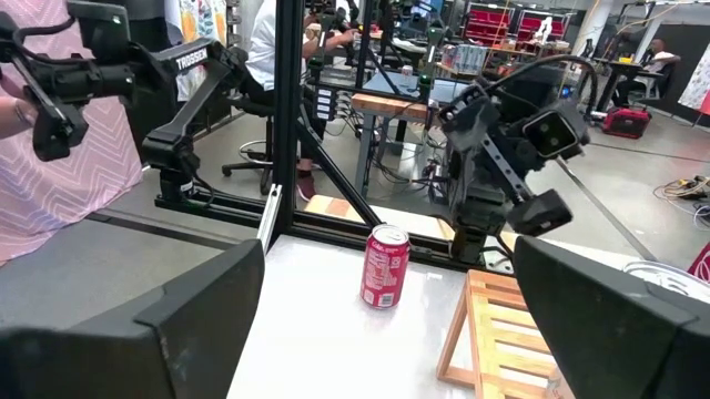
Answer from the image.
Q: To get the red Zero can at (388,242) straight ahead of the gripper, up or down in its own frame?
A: Down
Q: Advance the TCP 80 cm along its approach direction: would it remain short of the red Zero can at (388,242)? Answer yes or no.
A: No
